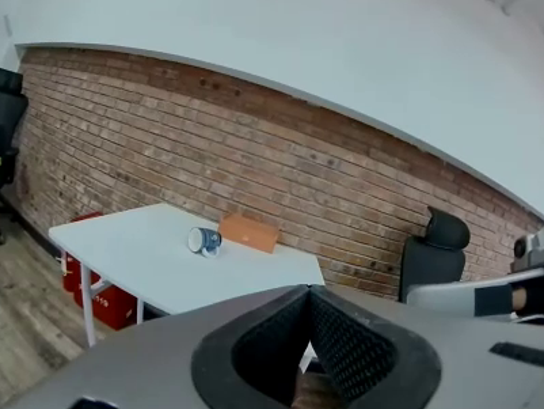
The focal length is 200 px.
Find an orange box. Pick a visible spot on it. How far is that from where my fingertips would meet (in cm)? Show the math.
Where the fingertips would meet: pixel (316, 282), depth ≈ 11.0 cm
Orange box: pixel (240, 230), depth ≈ 78.1 cm
Ahead = object depth - fingertip depth = 78.1 - 11.0 = 67.1 cm
Right of the fingertips ≈ -25.1 cm
Down from the fingertips ≈ 11.4 cm
Straight-line distance = sqrt(ahead^2 + right^2 + down^2) = sqrt(67.1^2 + (-25.1)^2 + 11.4^2) = 72.5 cm
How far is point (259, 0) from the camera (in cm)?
73.4
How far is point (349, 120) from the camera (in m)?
0.931
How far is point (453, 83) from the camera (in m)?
0.807
